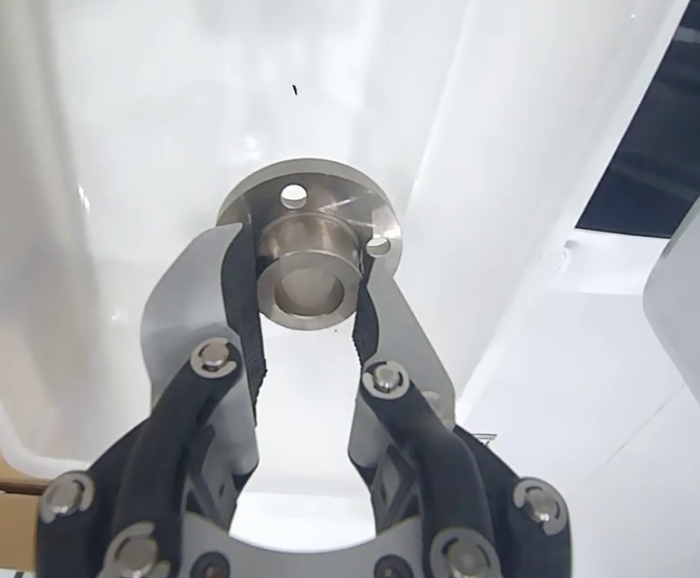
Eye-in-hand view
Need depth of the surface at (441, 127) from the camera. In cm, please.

20.9

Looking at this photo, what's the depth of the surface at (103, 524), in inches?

2.7

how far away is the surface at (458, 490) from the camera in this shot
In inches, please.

2.9

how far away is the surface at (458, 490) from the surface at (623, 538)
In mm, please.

3089

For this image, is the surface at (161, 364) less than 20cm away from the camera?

yes

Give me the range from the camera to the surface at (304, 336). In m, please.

0.286

